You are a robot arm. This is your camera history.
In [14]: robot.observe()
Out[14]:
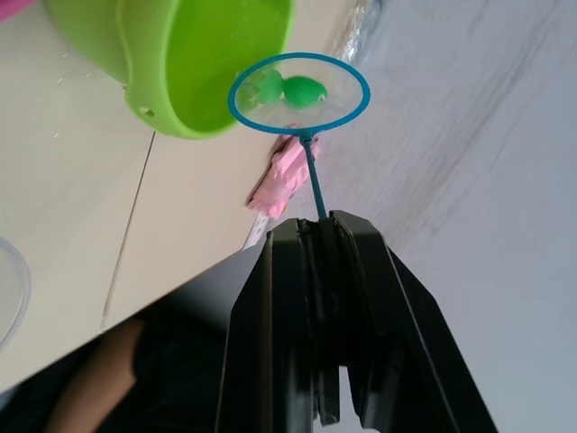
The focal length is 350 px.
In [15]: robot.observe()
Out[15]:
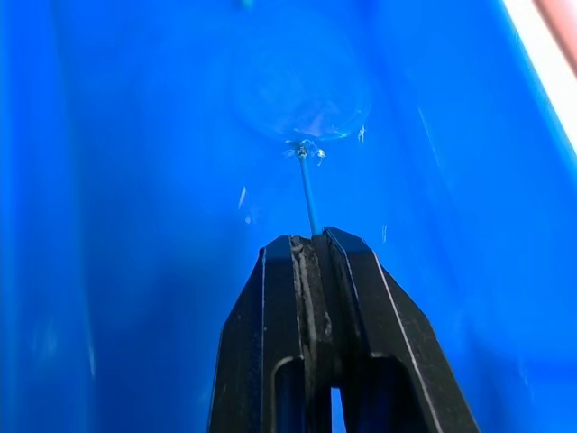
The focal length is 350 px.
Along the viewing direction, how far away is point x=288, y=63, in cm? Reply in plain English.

That's 16.2 cm.

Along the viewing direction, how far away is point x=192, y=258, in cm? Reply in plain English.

Estimated at 12.6 cm.

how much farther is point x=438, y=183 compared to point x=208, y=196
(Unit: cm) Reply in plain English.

Close to 3.2 cm.

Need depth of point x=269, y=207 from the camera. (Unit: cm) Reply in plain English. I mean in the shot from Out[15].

The camera is 14.1 cm from point x=269, y=207.

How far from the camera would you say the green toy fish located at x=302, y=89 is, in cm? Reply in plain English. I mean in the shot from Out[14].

It's about 19.6 cm away.

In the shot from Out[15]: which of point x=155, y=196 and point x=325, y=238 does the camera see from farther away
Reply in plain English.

Point x=155, y=196 is further.

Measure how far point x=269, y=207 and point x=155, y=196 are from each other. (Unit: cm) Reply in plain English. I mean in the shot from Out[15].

It comes to 4.3 cm.

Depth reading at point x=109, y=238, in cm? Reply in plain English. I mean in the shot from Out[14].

I'd estimate 32.2 cm.

